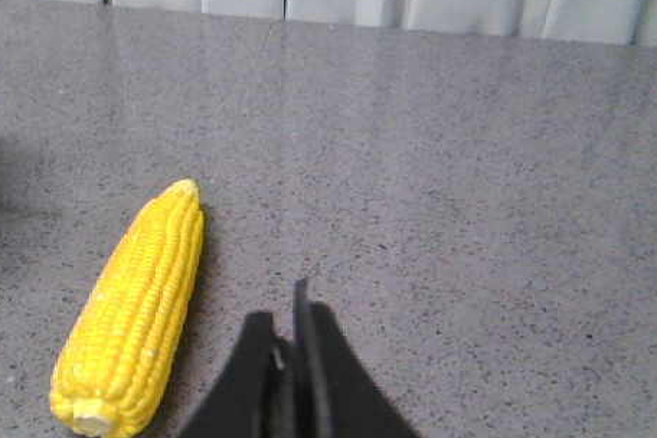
Query: How much is the width of the corn? Reply in plain English.
Result: I'd say 49mm.
Query: Depth estimate for the corn, please. Reply in plain English.
Result: The camera is 342mm from the corn.
